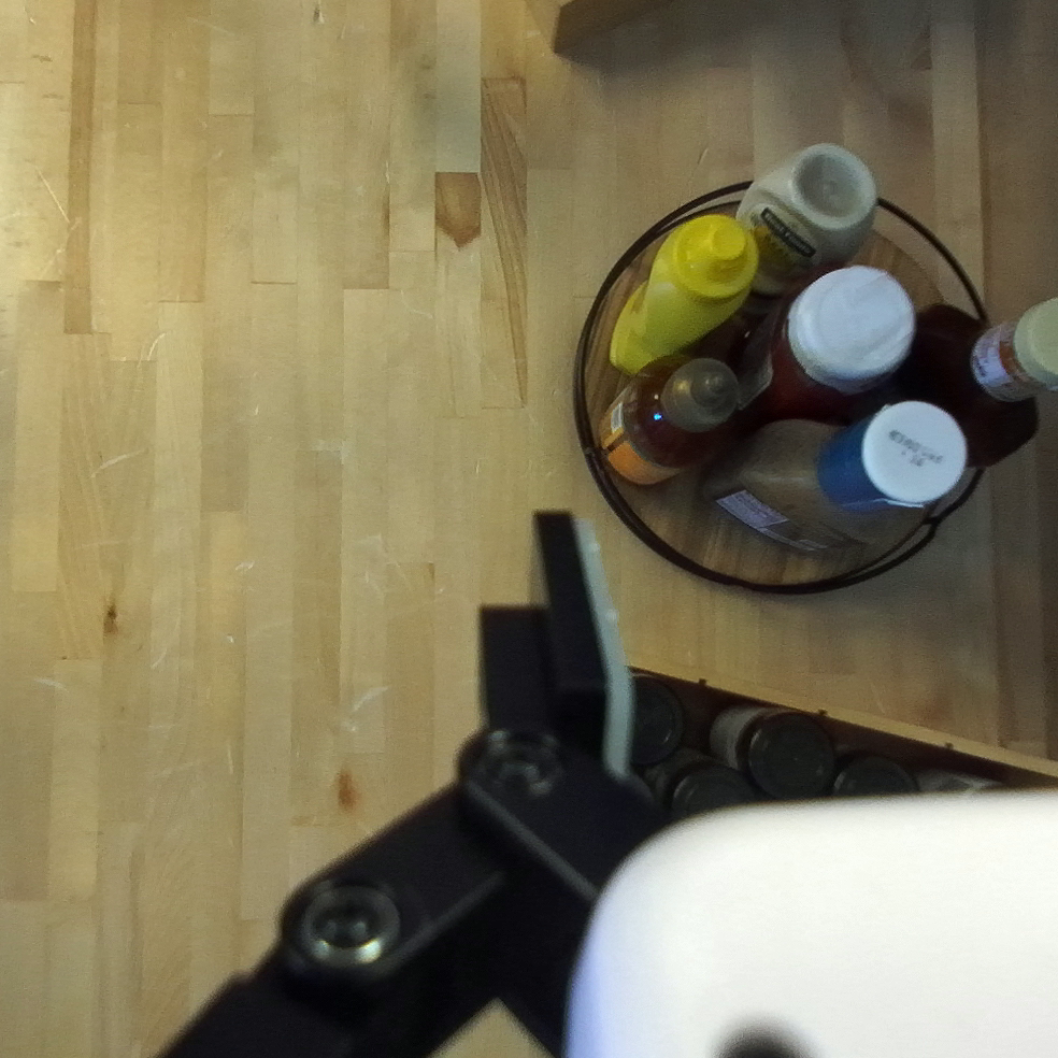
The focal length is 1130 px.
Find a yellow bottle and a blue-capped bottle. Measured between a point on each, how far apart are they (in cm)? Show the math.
Yellow bottle: pixel (703, 266), depth ≈ 52.2 cm
Blue-capped bottle: pixel (826, 487), depth ≈ 51.0 cm
Difference across the image ≈ 11.6 cm
Depth difference = 52.2 - 51.0 = 1.2 cm
Distance = √(difference across the image² + depth difference²) = √(11.6² + 1.2²) = 11.7 cm
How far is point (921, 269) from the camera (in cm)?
67.6
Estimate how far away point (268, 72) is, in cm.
70.3
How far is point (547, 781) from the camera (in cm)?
11.2
